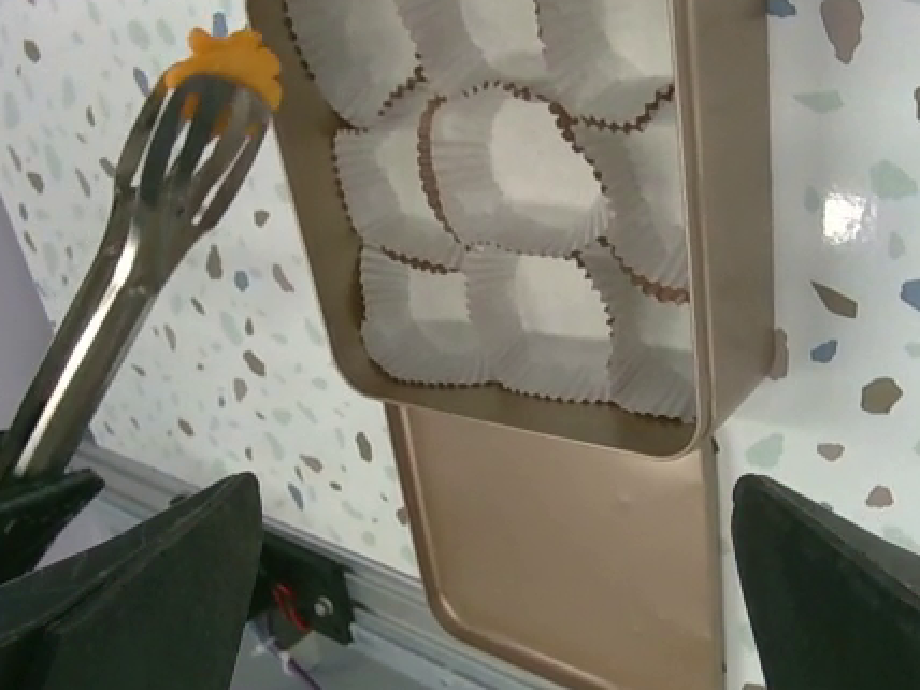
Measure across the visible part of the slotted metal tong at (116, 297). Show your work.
Real size ≈ 17.7 cm
Edges: (26, 478), (225, 80)
Size in pixels = √((225 − 26)² + (478 − 80)²) = 445 px
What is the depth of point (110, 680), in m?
0.09
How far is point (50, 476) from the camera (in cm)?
34.4
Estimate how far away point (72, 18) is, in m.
0.50
